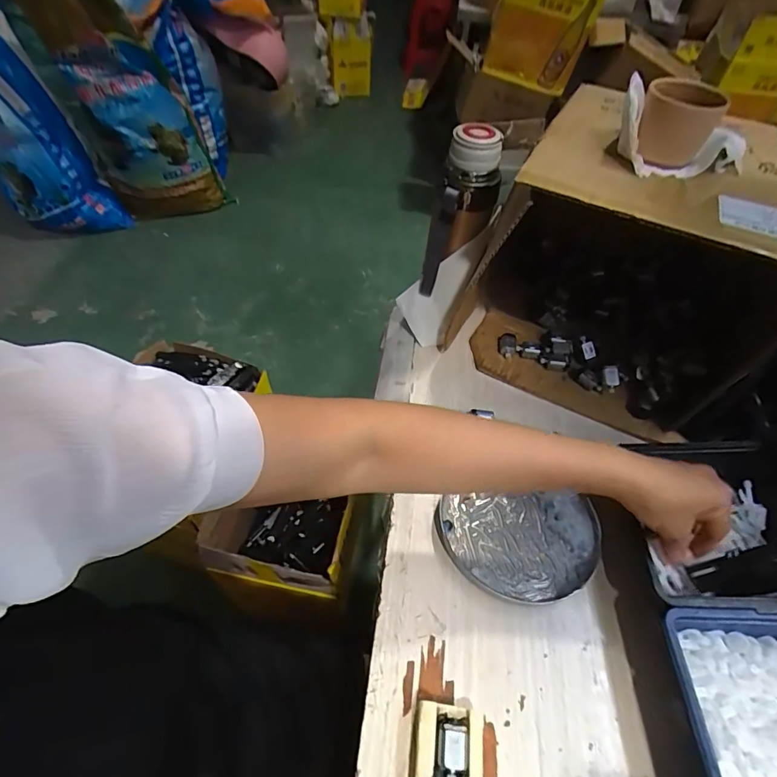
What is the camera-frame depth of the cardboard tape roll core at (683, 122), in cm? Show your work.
Edge pixels: (643, 108), (728, 107)
True size parallel to the image plane ≈ 7.4 cm
Size in pixels = √((728 - 643)² + (108 - 107)²) = 85 px
Focal length ≈ 460 px
Depth = focal length × true size / size in pixels = 460 × 7.4 / 85 = 40.0 cm
